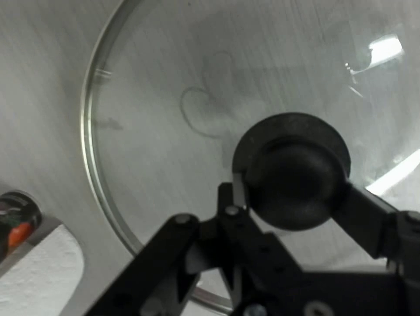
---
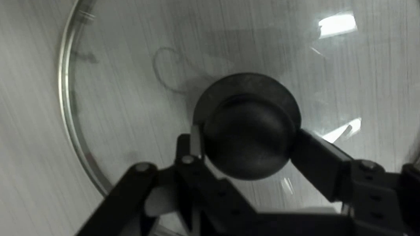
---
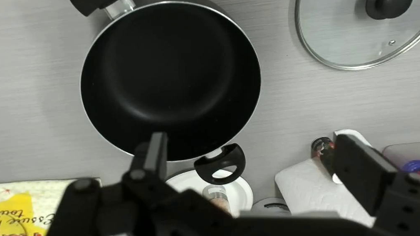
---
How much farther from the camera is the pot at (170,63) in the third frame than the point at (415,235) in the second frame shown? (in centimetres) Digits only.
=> 36.8
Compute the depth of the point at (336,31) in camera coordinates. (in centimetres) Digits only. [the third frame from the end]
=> 20.3
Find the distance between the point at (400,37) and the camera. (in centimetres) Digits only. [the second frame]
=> 17.6
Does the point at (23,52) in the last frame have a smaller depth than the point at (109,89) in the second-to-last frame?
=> no
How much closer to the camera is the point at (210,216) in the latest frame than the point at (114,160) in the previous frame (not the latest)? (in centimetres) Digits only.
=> 12.7
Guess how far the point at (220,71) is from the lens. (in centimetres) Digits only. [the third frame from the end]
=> 22.3
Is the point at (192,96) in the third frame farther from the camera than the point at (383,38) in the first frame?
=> yes
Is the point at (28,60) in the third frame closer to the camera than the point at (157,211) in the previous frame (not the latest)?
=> no
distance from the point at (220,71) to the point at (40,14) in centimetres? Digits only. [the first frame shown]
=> 12.9
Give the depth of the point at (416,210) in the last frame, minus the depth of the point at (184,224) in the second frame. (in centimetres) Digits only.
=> -2.2
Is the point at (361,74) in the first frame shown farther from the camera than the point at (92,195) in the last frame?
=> yes
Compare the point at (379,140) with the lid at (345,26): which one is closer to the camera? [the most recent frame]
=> lid at (345,26)
